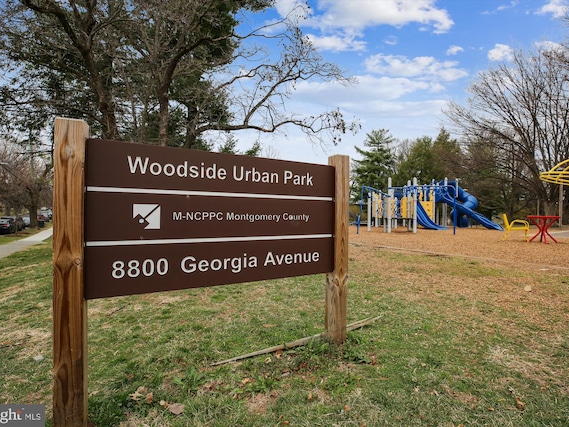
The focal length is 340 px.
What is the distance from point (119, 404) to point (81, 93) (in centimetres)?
893

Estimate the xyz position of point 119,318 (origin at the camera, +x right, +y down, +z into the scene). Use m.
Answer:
(-1.82, 1.16, 3.80)

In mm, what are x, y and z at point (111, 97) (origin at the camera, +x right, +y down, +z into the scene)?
(-3929, -2640, 7824)

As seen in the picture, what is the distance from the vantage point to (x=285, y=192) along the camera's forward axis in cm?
263

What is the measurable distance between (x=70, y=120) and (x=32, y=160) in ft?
34.7

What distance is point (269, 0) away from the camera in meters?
7.56

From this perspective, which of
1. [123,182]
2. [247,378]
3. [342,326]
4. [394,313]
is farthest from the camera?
[394,313]

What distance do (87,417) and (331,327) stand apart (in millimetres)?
1770

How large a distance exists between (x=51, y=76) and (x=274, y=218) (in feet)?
29.1

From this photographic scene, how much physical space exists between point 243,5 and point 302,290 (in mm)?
6297

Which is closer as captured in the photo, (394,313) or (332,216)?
(332,216)

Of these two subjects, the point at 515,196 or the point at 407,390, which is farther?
the point at 515,196

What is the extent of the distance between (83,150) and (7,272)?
731 cm

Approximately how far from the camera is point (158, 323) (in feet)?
11.7

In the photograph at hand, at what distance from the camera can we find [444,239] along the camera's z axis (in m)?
11.3

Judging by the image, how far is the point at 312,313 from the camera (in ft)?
12.4

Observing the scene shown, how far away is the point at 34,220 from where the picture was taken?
30.0 m

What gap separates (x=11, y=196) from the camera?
85.8 feet

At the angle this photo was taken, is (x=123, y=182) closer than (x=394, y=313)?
Yes

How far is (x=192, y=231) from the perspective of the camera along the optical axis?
2194 mm

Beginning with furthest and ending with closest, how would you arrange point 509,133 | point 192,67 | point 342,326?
point 509,133 > point 192,67 > point 342,326

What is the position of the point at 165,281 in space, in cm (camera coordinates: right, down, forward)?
(-73, 42, 209)

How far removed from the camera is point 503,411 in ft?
6.30
